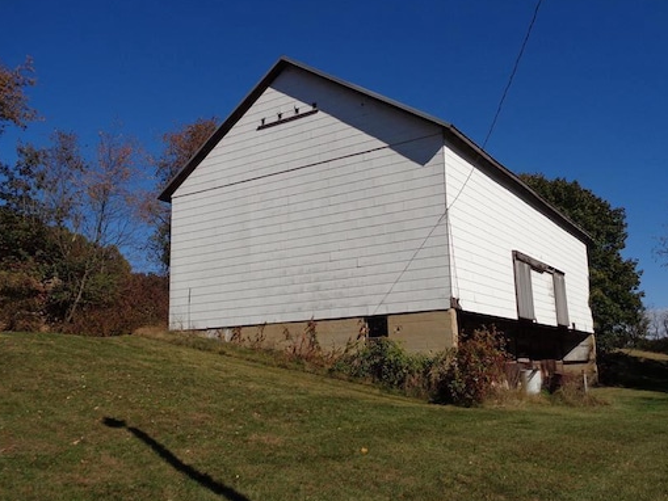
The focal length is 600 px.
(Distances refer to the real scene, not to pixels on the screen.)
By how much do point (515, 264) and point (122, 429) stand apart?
15.9 m

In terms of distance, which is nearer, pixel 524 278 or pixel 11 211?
pixel 524 278

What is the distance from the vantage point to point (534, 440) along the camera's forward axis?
32.1ft

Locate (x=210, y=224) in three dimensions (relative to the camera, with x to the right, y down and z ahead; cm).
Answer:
(-444, -92, 2155)

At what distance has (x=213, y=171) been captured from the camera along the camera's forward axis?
22.0 m

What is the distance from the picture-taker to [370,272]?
1762 cm

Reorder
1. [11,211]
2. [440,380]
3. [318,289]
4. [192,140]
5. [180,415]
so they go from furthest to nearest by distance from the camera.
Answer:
[192,140]
[11,211]
[318,289]
[440,380]
[180,415]

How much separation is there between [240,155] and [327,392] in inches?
428

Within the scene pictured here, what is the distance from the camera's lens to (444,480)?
715cm

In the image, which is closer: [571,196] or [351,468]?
[351,468]

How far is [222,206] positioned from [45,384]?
12.2 meters

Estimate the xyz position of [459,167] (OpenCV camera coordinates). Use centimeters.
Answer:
(372, -246, 1776)

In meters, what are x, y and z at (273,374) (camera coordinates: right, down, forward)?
(-1.54, 3.16, 15.17)

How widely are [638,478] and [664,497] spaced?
895 mm

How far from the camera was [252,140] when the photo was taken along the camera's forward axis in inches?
830

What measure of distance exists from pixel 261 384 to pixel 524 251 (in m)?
13.0

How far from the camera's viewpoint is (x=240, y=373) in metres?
14.3

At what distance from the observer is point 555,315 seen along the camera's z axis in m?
24.9

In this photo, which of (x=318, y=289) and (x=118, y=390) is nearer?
(x=118, y=390)

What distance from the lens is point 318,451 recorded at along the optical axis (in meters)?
8.12

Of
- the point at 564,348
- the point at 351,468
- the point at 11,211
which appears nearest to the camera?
the point at 351,468

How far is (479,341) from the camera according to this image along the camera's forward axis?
14.4 m

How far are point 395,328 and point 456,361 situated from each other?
2.43m
